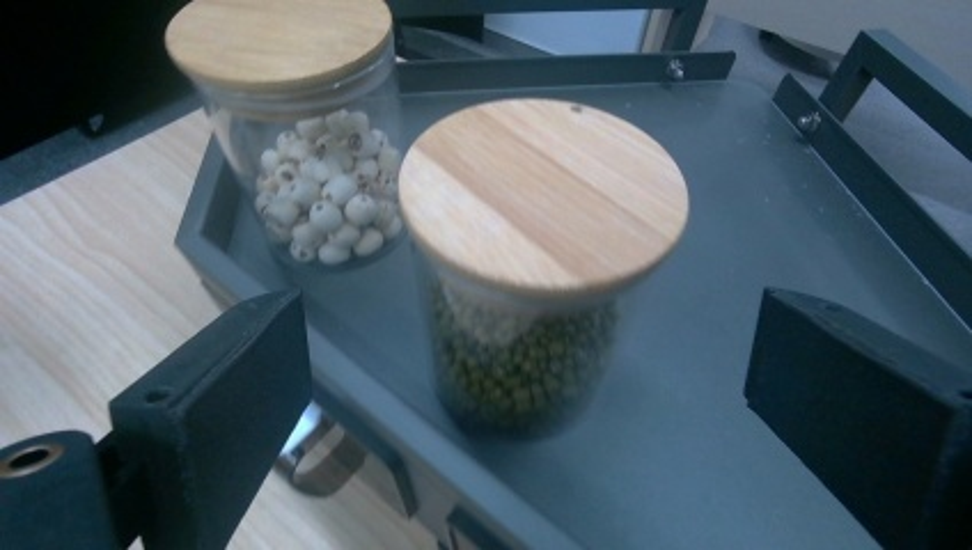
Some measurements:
If the dark tray at (x=670, y=475) were picked up and set down at the round lid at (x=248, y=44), which way would it have moved across the image: left or right?
Left
When the round lid is moved to the wood-lidded jar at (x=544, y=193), does it go right or left in the photo?
Right
Is the wood-lidded jar more than 4.3 centimeters wide? Yes or no?
Yes
With the round lid as the reference, is the wood-lidded jar down or up on screen?
Down
From what you can see on screen, is the round lid up or down from the dark tray at (x=670, y=475)?
Up
